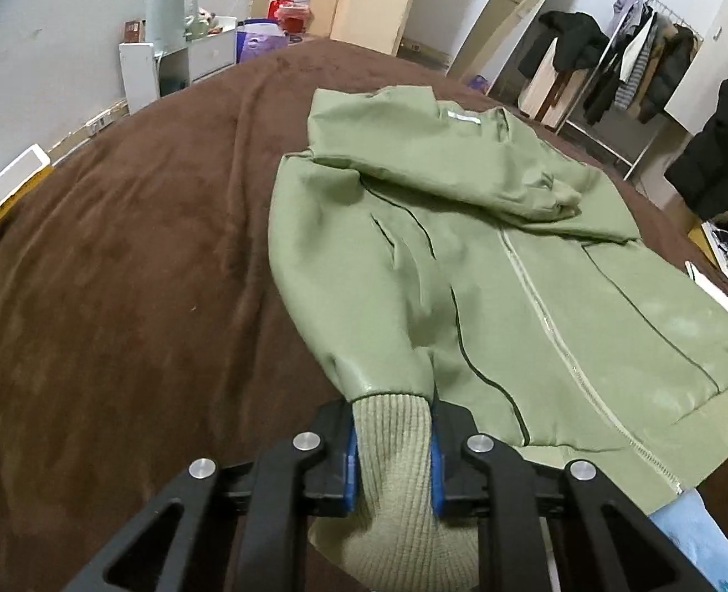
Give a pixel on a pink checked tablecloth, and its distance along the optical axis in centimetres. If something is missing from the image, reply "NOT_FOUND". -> NOT_FOUND
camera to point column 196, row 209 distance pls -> Point column 196, row 209 appears at a camera distance of 30.4cm.
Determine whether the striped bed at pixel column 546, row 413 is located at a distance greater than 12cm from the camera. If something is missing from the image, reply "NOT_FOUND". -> NOT_FOUND
